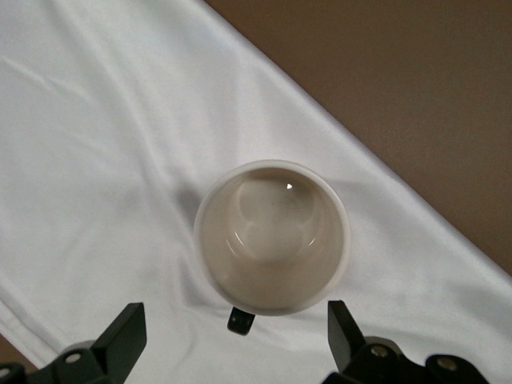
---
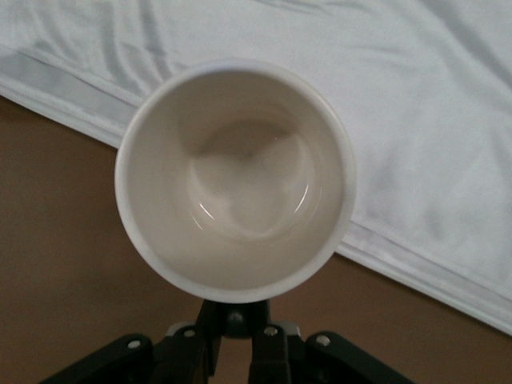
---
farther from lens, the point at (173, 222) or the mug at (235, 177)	mug at (235, 177)
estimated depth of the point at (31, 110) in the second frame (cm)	26.3
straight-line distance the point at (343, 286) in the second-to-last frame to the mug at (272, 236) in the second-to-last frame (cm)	6.9
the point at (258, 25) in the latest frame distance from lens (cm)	27.0
